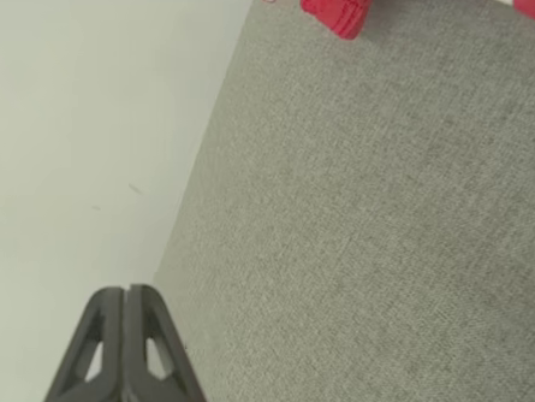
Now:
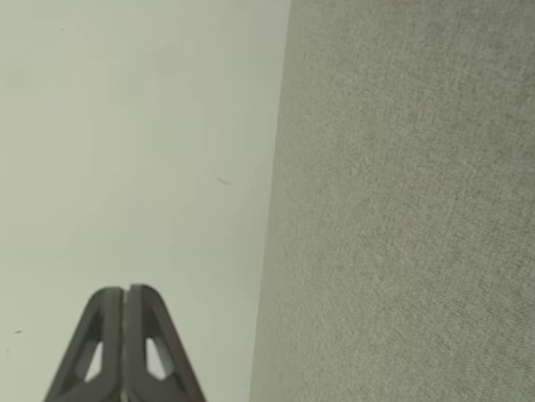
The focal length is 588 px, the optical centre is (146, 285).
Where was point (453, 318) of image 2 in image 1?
[325, 343]
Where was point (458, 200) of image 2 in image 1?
[351, 241]
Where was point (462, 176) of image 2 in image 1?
[359, 221]
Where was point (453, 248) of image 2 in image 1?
[338, 282]
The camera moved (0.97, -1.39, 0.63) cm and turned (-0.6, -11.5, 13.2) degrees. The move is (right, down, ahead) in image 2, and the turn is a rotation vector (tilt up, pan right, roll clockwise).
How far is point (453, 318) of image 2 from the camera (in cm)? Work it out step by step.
Match in image 1: (325, 343)
Lens distortion: small
Without the rotation = (325, 343) rotated by (0.6, 11.5, -13.2) degrees = (472, 281)
Disparity in y = 281 - 318 = -37 px
Pixels from centre = 281 - 285 = -4 px
Depth = (focal length * move down - pixels from centre * move ahead) / disparity = (588 * (-1.39) - (-4) * 0.63) / (-37) = (-817.32 - (-2.52)) / (-37) = -814.8 / (-37) = 22.0 cm
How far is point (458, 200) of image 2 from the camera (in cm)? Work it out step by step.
Match in image 1: (351, 241)
Lens distortion: small
Without the rotation = (351, 241) rotated by (0.6, 11.5, -13.2) degrees = (476, 166)
Disparity in y = 166 - 200 = -34 px
Pixels from centre = 166 - 285 = -119 px
Depth = (focal length * move down - pixels from centre * move ahead) / disparity = (588 * (-1.39) - (-119) * 0.63) / (-34) = (-817.32 - (-74.97)) / (-34) = -742.35 / (-34) = 21.8 cm
